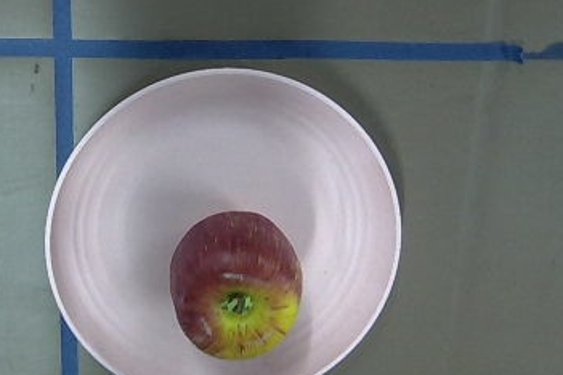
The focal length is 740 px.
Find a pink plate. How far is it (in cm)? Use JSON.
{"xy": [207, 141], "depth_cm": 42.3}
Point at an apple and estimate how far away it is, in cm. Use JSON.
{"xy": [236, 270], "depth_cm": 37.2}
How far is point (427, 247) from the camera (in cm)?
45.0
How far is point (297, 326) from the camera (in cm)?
44.9
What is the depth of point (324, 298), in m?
0.44
